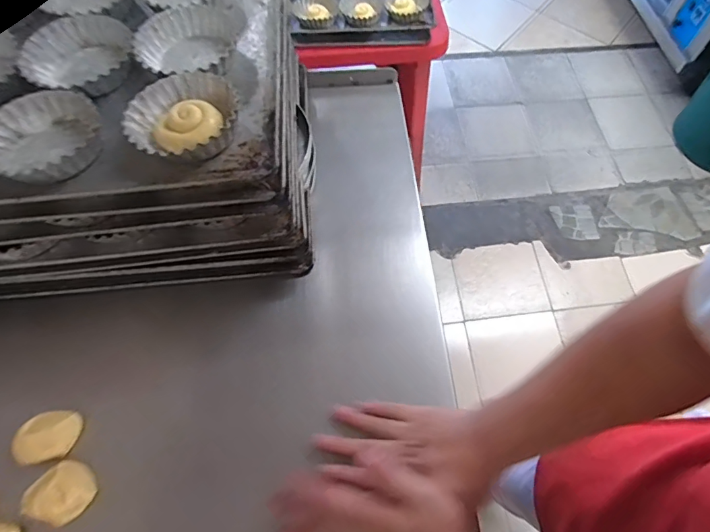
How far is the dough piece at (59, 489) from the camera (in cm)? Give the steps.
Opposite edges: (29, 518), (89, 467)
True span ≈ 7.6 cm
Apparent span = √((89 - 29)² + (518 - 467)²) = 79 px
Focal length ≈ 440 px
Depth = focal length × true span / apparent span = 440 × 7.6 / 79 = 42.3 cm
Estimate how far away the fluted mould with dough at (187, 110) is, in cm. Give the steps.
Opposite edges: (123, 116), (237, 116)
True span ≈ 10.4 cm
Apparent span = 237 - 123 = 114 px
Depth = focal length × true span / apparent span = 440 × 10.4 / 114 = 40.1 cm
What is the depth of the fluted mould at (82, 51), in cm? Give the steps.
Opposite edges: (18, 56), (130, 55)
True span ≈ 11.3 cm
Apparent span = √((130 - 18)² + (56 - 55)²) = 112 px
Depth = focal length × true span / apparent span = 440 × 11.3 / 112 = 44.4 cm
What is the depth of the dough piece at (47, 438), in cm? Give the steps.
Opposite edges: (10, 445), (83, 427)
True span ≈ 7.7 cm
Apparent span = √((83 - 10)² + (445 - 427)²) = 75 px
Depth = focal length × true span / apparent span = 440 × 7.7 / 75 = 45.2 cm
